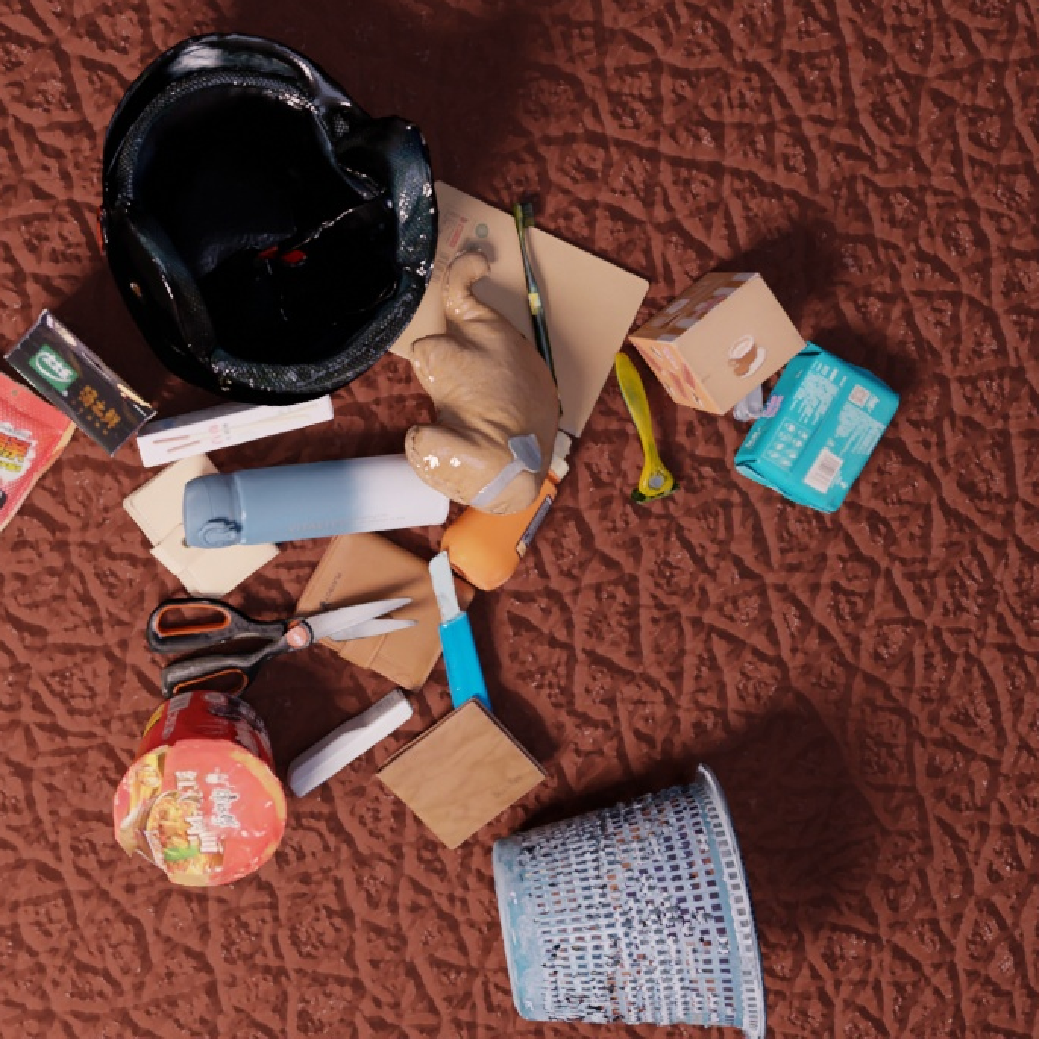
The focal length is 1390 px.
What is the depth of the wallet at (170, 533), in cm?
117.0
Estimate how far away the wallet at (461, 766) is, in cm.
121.3
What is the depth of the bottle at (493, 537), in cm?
118.4
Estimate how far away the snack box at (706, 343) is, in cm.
116.6
